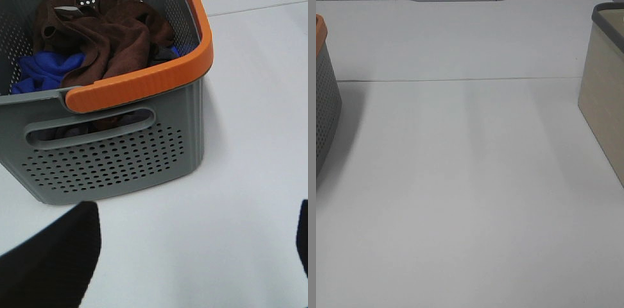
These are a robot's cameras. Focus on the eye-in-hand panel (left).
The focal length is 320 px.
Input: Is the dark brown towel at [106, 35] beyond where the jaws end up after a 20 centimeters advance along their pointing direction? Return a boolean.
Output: true
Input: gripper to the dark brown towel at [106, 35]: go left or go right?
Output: left
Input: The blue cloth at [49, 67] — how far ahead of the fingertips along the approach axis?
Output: Around 0.359 meters to go.
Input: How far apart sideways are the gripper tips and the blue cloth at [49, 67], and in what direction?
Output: Probably 0.206 meters to the left.
